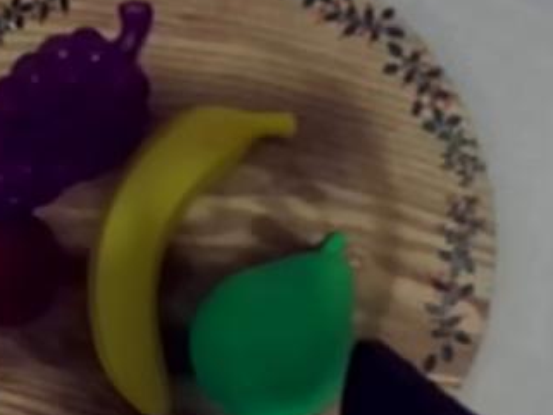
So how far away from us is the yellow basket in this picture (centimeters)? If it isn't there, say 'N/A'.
N/A
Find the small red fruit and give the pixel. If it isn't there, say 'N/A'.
(6, 271)
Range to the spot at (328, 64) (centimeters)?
31.1 centimeters.
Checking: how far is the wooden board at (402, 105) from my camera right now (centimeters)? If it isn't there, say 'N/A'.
30.9 centimeters.
